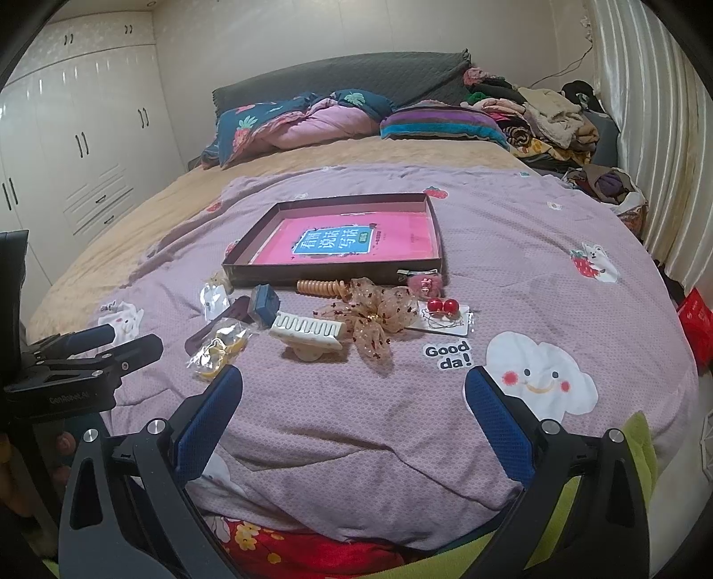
<question>Given pixel (430, 307) and pixel (193, 199), return the one closer to the camera.</question>
<answer>pixel (430, 307)</answer>
<question>Give me the range from the camera to the card at (454, 327). I need it in cm.</question>
<answer>27.0</answer>
